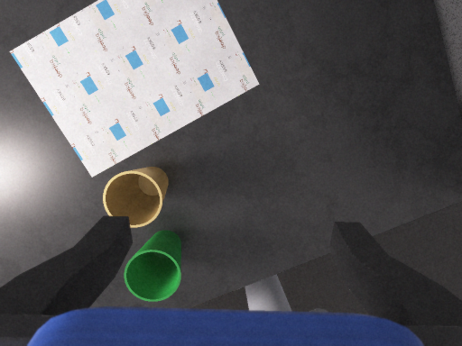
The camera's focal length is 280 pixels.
Give me the in-plane correction for aiming the gripper at the cup at x=155, y=268. (in m) Answer in a sentence.
=> The move is 0.120 m left and 0.255 m down.
How much space is there between your fingertips and the sheet of paper at x=133, y=73, in m? Tell me briefly.
=> 0.385 m, roughly.
my fingertips and the cup at x=136, y=195: how far apart, in m? Tell me briefly.
=> approx 0.347 m
What direction, left or right, puts the gripper in line with the spot at pixel x=310, y=100? Tell me briefly.
=> Right, I think.
Sideways move to line up with the spot at pixel x=299, y=177, please. (in m) Tell me briefly.
=> Roughly 0.106 m right for the spot at pixel x=299, y=177.
how far left or right do the fingers have to go to be in line with the spot at pixel x=35, y=144
(in m) Tell me briefly.
=> From here, 0.301 m left.
Along the gripper's forward direction, how far do the fingertips have left to the cup at x=155, y=268, in m? Tell me briefly.
=> 0.245 m.
Along the approach direction, how far is the spot at pixel x=310, y=100 past the fingertips, in m? Tell me briefly.
=> The spot at pixel x=310, y=100: 0.362 m.
